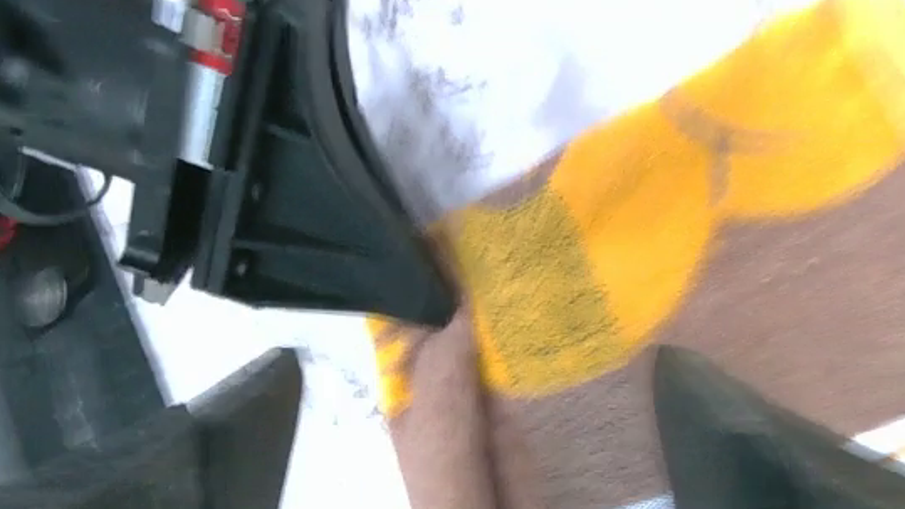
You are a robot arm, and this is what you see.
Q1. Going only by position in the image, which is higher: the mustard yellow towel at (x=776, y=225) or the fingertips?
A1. The mustard yellow towel at (x=776, y=225).

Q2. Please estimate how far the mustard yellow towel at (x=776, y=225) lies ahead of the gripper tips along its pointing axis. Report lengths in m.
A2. 0.067 metres.

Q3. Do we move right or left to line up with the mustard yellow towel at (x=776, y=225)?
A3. Right.

